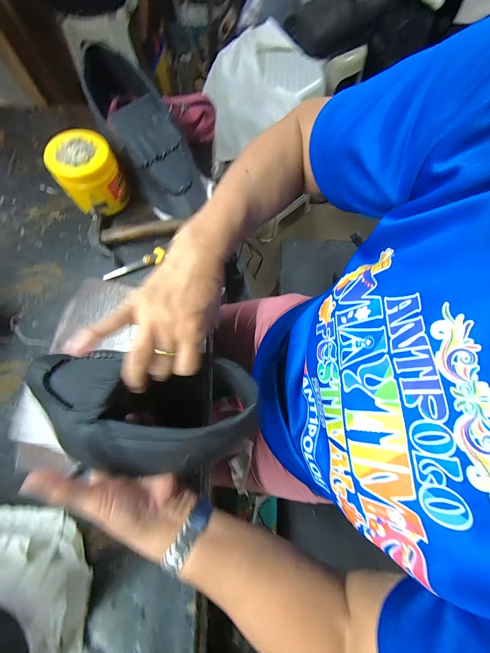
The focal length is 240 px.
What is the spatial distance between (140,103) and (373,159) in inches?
15.89

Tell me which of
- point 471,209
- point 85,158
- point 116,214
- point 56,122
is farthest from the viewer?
point 56,122

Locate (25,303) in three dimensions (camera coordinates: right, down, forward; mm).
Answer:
(-351, -36, 383)

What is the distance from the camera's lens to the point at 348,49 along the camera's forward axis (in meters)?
0.87

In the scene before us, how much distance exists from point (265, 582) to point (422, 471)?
0.18 metres

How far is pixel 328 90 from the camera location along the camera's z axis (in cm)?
89.2

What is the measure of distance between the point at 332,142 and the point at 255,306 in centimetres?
36.0

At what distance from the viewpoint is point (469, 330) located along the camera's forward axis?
0.480 feet

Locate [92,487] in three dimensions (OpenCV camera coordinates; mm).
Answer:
(-136, 144, 213)

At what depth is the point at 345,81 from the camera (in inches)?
36.27

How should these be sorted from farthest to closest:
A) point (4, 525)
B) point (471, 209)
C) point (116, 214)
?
point (116, 214) > point (4, 525) > point (471, 209)

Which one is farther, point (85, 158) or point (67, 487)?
point (85, 158)

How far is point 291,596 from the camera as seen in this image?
213 millimetres

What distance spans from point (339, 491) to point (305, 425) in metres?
0.07

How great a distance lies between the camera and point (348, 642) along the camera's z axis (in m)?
0.20

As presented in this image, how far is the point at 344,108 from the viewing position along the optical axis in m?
0.22

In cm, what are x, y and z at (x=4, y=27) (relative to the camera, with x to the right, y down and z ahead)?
(-134.0, -166.6, 133.6)

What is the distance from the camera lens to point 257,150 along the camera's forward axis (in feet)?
0.84

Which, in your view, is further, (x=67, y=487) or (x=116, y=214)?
(x=116, y=214)

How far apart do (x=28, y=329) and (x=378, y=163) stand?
1.619 feet

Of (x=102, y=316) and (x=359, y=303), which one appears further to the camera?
(x=102, y=316)

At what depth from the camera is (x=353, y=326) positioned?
0.22 metres

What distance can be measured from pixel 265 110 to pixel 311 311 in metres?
0.89
